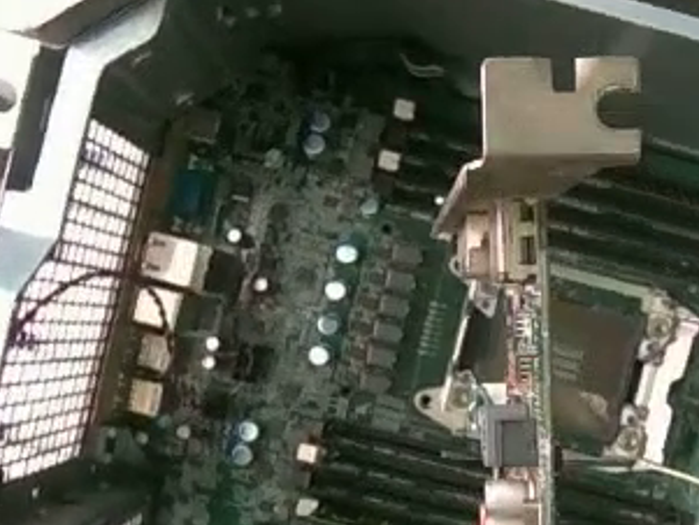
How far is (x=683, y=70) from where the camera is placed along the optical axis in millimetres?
267

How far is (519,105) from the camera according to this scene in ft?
0.40

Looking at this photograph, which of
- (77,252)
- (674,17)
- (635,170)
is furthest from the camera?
(635,170)

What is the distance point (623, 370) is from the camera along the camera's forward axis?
35.4 cm

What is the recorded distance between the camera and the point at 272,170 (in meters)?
0.38

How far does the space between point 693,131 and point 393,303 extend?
130 millimetres

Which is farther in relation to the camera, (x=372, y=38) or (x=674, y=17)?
(x=372, y=38)

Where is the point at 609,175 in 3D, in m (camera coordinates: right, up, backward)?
(0.104, 0.035, -0.361)

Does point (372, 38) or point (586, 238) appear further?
point (586, 238)

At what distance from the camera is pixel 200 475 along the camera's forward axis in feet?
1.22

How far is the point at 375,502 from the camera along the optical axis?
0.36 metres

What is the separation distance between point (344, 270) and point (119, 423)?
10.5cm

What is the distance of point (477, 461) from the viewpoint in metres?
0.36

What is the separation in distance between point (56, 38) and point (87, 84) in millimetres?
13

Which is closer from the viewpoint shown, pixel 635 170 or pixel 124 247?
pixel 124 247

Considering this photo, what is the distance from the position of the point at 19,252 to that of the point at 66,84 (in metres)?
0.04

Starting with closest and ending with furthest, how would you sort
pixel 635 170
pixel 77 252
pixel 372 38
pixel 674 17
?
pixel 674 17 → pixel 77 252 → pixel 372 38 → pixel 635 170

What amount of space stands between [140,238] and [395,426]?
120mm

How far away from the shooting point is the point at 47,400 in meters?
0.30

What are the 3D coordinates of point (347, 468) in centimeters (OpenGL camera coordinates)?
(-0.1, -8.2, -36.2)

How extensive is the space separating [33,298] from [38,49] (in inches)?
2.70

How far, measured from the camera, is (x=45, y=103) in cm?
25.1

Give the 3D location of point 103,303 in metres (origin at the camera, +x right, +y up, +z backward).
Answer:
(-0.084, -0.015, -0.328)
